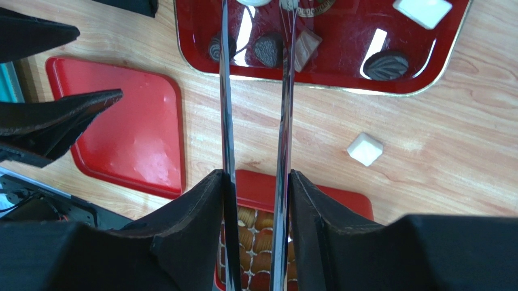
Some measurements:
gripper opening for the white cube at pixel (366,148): 2.9 centimetres
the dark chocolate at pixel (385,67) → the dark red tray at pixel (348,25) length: 4.9 centimetres
